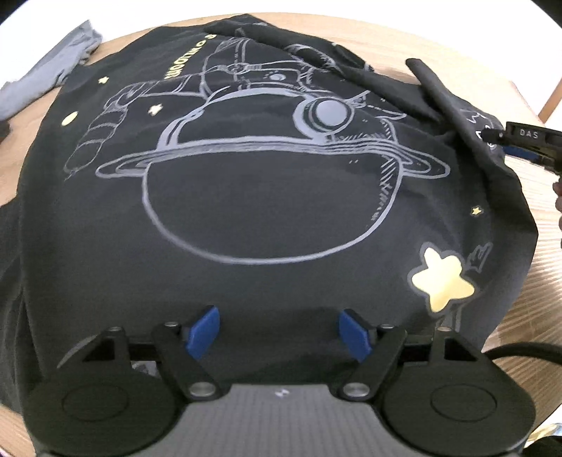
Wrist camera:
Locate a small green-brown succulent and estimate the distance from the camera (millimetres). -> I can't see the small green-brown succulent here.
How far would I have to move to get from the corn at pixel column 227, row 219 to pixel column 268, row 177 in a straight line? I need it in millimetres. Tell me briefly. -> No corn in view, so I can't say.
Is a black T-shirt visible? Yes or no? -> Yes.
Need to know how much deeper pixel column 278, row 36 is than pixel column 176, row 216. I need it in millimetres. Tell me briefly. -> Depth-wise, pixel column 278, row 36 exceeds pixel column 176, row 216 by 107 mm.
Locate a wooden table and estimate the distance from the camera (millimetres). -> column 445, row 62, 374 mm
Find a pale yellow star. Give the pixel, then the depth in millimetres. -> column 441, row 281, 170 mm
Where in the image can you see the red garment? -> I don't see any red garment in this image.
